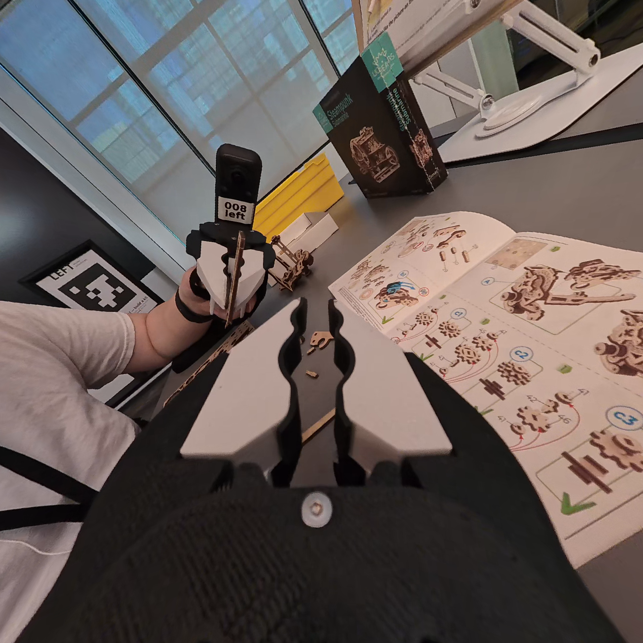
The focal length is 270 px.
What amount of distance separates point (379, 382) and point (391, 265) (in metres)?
0.205

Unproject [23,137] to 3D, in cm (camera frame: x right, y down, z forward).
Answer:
(-229.3, -141.8, 207.4)

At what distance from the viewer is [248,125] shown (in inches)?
102.31

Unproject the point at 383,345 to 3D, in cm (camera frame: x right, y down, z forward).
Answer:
(2.2, 0.9, 9.7)

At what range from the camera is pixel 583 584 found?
0.044 m

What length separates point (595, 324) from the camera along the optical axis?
5.19 inches

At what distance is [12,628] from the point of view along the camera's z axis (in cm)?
20.7

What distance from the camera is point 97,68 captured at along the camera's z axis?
2.181 metres

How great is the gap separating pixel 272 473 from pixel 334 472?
0.053 metres

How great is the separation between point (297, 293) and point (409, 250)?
19.1cm

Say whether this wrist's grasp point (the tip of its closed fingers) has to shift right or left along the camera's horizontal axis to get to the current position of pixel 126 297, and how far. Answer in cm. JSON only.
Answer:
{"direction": "left", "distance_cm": 68.4}

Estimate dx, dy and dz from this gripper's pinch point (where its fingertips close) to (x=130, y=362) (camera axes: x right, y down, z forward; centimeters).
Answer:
(-32.1, 8.2, 30.3)

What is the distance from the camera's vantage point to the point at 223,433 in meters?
0.068

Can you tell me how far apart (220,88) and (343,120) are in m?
2.894

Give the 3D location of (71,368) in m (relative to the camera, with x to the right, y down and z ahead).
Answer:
(-0.347, 0.065, 0.374)

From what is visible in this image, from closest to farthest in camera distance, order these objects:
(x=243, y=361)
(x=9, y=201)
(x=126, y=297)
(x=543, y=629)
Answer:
(x=543, y=629) < (x=243, y=361) < (x=126, y=297) < (x=9, y=201)

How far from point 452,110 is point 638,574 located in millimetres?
3912

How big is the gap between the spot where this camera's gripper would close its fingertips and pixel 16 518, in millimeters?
326

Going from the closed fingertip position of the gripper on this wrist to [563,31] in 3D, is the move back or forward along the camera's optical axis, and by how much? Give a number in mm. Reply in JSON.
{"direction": "forward", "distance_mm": 115}

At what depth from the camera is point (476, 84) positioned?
2.545m

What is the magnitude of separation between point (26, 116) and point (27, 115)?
0.010 meters

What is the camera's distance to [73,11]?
6.649 ft

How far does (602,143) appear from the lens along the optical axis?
22.2cm

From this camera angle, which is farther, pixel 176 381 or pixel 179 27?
pixel 179 27

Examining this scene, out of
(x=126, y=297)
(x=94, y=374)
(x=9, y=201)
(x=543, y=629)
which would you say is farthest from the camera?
(x=9, y=201)

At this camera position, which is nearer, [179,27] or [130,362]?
[130,362]

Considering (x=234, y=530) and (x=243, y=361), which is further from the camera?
(x=243, y=361)
